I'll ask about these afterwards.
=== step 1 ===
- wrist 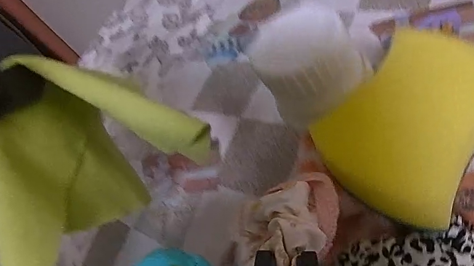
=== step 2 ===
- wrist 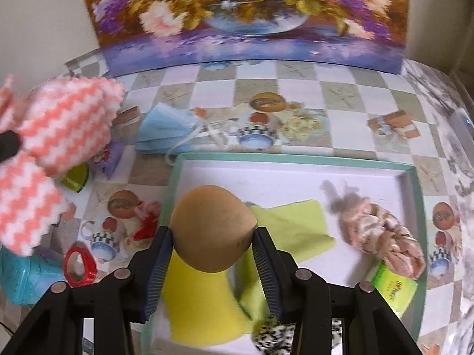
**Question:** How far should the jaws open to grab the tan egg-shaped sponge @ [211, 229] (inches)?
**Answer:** 1.9in

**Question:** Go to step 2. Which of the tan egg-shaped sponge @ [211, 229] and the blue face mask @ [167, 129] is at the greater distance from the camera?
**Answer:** the blue face mask

